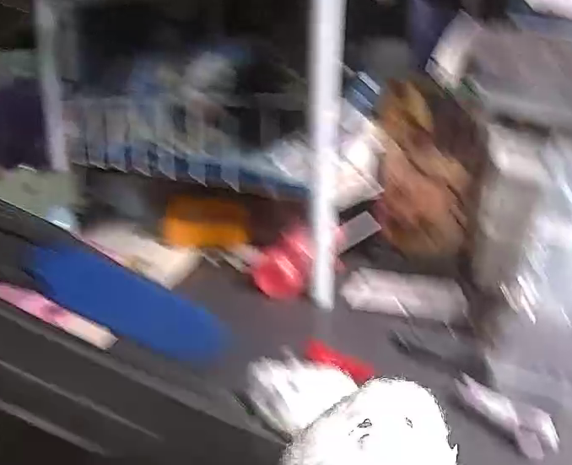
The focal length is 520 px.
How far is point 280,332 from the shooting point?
1.132 ft

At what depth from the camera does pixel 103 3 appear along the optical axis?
0.53m

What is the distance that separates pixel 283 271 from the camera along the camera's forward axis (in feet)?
1.24

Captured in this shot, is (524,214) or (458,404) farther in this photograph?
(524,214)

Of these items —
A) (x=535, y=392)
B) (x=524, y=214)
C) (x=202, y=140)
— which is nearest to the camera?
(x=535, y=392)

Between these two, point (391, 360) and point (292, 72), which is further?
point (292, 72)

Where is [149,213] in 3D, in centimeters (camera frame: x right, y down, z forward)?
(-14.6, -2.6, 54.6)

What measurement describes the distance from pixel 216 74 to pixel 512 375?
337 mm

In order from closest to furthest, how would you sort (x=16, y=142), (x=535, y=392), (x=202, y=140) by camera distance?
(x=535, y=392) → (x=202, y=140) → (x=16, y=142)

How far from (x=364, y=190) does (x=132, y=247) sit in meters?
0.21

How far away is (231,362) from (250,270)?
0.12m

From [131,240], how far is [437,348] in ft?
0.99

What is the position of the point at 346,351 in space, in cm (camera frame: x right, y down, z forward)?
(3.8, 7.5, 32.0)

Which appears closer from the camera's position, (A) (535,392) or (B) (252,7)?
(A) (535,392)

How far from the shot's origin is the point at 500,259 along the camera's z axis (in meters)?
0.37

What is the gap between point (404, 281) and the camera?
0.40 m

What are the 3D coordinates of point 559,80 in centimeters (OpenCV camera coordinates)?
(17.6, -11.4, 30.9)

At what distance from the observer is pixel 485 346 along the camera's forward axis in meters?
0.31

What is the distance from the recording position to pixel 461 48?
0.36 meters

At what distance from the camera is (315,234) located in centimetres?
35.8

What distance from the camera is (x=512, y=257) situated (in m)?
0.36

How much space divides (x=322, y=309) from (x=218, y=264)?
11.7 centimetres

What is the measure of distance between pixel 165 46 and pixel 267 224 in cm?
21.7
